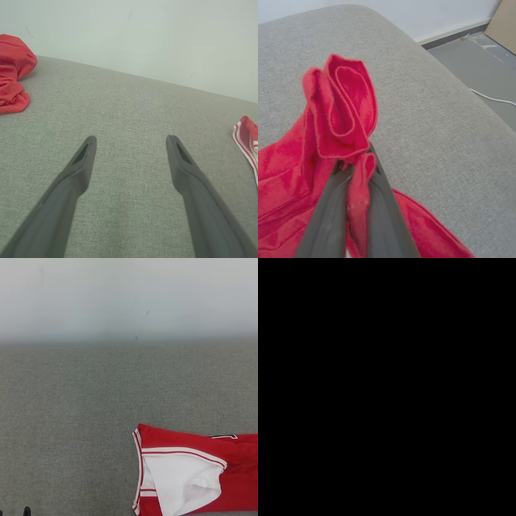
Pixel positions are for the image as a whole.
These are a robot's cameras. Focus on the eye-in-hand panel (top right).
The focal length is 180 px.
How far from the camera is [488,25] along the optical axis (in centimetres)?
94.6

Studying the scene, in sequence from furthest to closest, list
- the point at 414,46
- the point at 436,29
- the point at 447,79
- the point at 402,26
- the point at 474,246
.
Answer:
the point at 436,29 → the point at 402,26 → the point at 414,46 → the point at 447,79 → the point at 474,246

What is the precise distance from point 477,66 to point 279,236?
94.0 centimetres

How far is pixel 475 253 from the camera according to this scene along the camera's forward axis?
0.156 metres

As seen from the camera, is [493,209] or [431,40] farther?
[431,40]

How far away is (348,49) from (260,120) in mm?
161

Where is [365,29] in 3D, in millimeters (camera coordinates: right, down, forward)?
(-37, -168, 315)

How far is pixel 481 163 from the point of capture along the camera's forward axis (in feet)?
0.658

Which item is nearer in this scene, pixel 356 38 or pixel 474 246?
pixel 474 246

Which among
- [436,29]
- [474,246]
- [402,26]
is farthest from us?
[436,29]

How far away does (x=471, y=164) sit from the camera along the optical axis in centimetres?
19.7

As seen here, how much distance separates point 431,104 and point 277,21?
0.970ft

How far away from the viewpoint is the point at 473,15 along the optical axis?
830 mm

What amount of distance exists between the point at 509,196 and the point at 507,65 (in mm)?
870

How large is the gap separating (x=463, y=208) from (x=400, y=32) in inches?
11.56

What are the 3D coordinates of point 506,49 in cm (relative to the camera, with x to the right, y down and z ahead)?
(55.8, -37.5, 94.5)

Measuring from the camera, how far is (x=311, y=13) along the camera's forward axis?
333 millimetres

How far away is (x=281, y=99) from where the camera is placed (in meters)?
0.196

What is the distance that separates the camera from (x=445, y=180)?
0.594 ft

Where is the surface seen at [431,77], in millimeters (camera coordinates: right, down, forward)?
(60, -71, 266)

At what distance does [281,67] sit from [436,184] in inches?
9.14

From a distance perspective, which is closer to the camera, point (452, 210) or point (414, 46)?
point (452, 210)

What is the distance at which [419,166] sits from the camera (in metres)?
0.183
